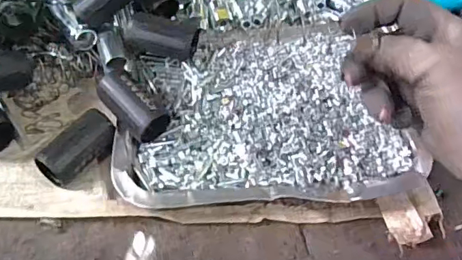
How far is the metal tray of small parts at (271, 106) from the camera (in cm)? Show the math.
Edge pixels: (110, 169), (433, 159)
Real size ≈ 28.7 cm
Size in the image = √((433 - 110)² + (169 - 159)²) = 323 px
Focal length ≈ 480 px
Distance = focal length · real size / size in the image = 480 · 28.7 / 323 = 42.7 cm
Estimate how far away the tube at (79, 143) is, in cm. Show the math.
Edge pixels: (45, 176), (111, 121)
Real size ≈ 6.9 cm
Size in the image = √((111 - 45)² + (176 - 121)²) = 86 px
Distance = focal length · real size / size in the image = 480 · 6.9 / 86 = 38.5 cm
